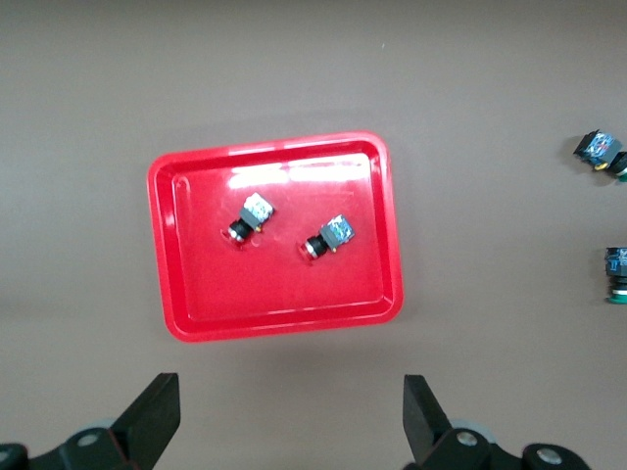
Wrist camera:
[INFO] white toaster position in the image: Not visible.
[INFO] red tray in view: Yes.
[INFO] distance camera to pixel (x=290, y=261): 54.6cm.
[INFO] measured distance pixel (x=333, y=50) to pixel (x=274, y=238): 27.9cm.
